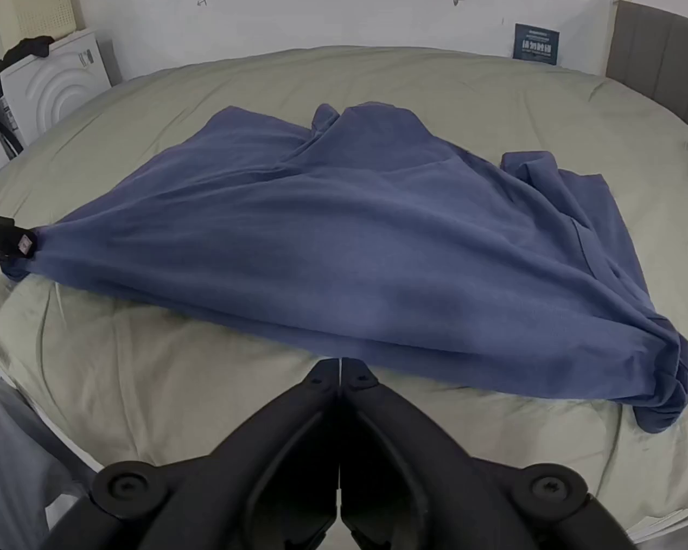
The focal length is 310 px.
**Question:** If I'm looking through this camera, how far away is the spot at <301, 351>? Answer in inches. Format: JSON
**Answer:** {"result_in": 7.7}

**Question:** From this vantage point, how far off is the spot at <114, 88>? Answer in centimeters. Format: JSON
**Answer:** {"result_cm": 90.4}

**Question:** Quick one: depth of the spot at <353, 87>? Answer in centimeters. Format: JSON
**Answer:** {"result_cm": 50.2}

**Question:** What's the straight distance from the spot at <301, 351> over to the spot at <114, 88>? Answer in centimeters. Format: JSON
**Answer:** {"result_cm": 144.8}

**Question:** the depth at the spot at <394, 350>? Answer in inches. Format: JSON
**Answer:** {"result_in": 7.4}

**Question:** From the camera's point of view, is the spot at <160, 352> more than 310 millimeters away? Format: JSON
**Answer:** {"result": false}

